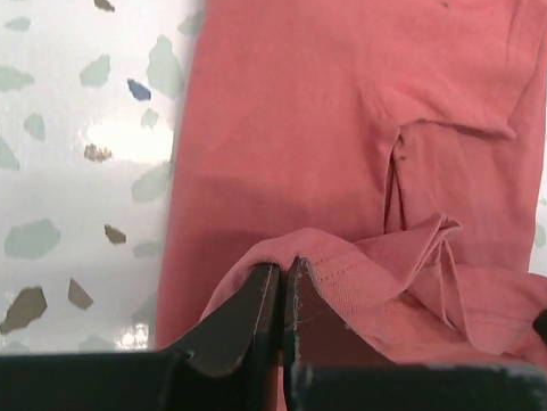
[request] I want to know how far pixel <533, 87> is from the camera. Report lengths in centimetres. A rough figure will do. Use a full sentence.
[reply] Looking through the camera, pixel <533, 87> is about 27 centimetres away.
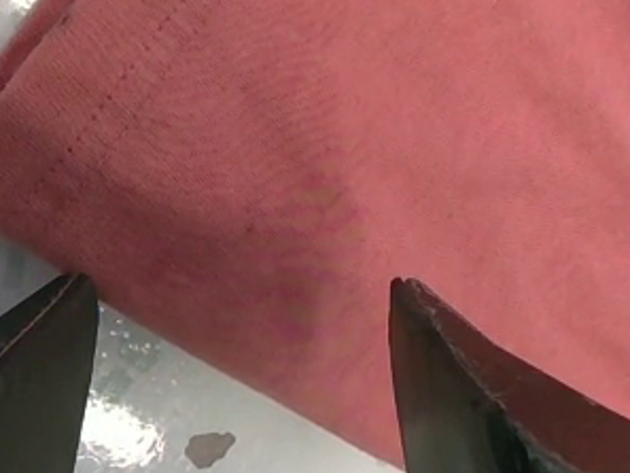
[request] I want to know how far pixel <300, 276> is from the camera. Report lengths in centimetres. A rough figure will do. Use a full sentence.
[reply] Looking through the camera, pixel <300, 276> is about 18 centimetres away.
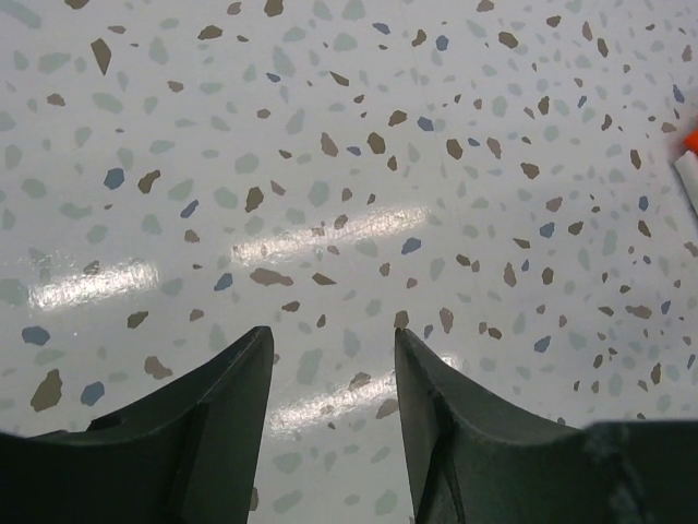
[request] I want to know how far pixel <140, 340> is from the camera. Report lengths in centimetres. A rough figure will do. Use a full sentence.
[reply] Looking through the camera, pixel <140, 340> is about 29 centimetres away.
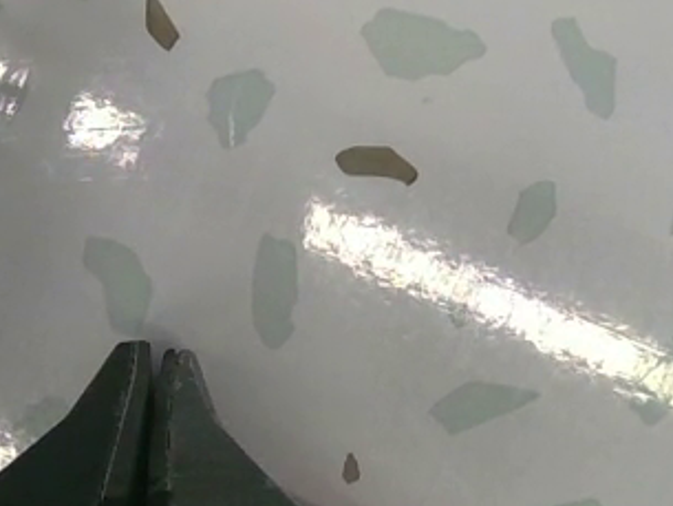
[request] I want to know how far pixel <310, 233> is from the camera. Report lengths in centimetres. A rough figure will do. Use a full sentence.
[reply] Looking through the camera, pixel <310, 233> is about 15 centimetres away.
